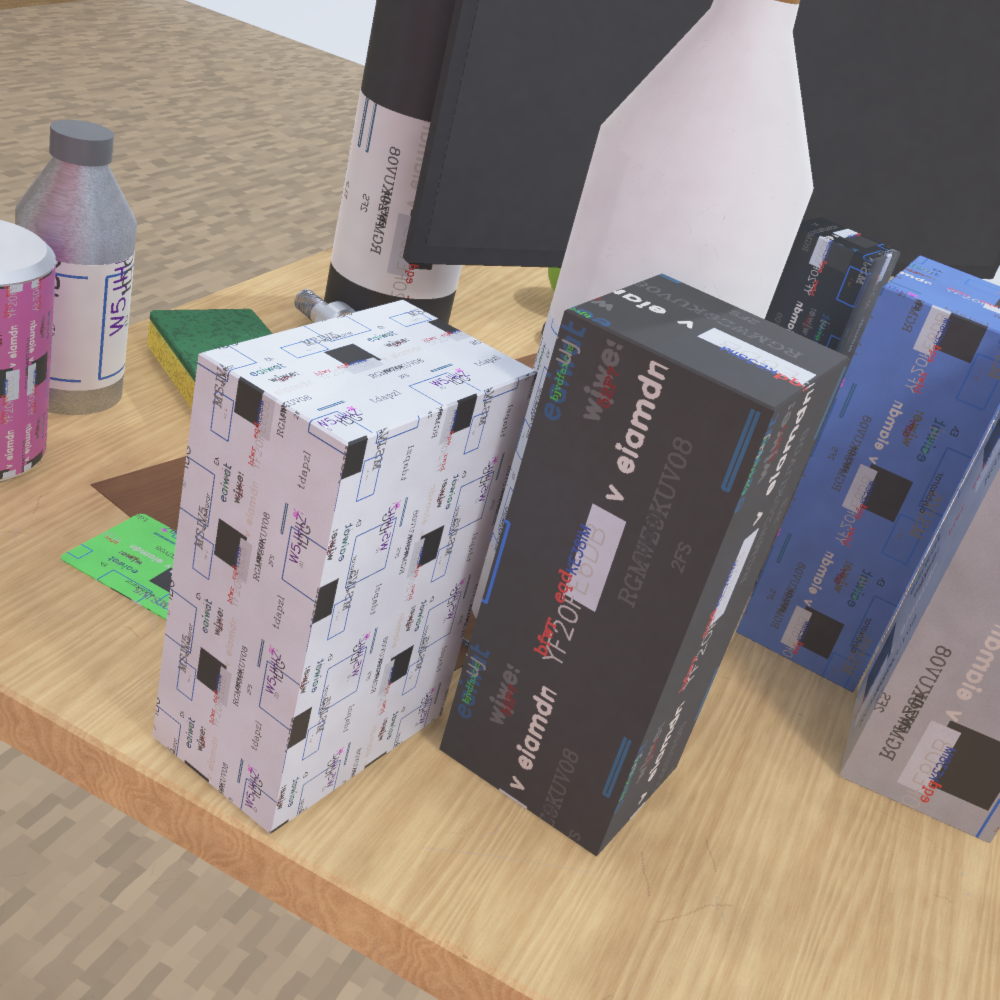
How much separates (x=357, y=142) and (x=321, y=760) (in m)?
0.455

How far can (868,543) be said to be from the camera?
0.570m

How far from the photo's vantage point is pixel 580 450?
0.411 meters

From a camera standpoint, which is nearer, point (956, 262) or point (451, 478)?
point (451, 478)

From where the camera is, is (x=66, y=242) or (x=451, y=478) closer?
(x=451, y=478)

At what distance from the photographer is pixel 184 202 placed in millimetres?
3598

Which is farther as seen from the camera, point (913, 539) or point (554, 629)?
point (913, 539)

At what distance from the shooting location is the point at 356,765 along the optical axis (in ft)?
1.536

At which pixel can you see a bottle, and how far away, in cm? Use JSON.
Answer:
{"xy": [85, 265], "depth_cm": 60.6}

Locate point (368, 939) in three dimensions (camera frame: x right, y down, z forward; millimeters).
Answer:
(-47, 158, 433)

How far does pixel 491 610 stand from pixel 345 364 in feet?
0.376

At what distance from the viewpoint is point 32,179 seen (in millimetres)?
3466

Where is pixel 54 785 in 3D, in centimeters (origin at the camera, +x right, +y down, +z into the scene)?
(-60.4, 38.7, 163.6)

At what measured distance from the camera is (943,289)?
543 mm

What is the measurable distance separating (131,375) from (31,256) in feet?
0.526

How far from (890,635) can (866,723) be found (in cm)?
5.9

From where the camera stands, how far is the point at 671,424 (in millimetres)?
388

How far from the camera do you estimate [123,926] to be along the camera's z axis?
1.478 metres
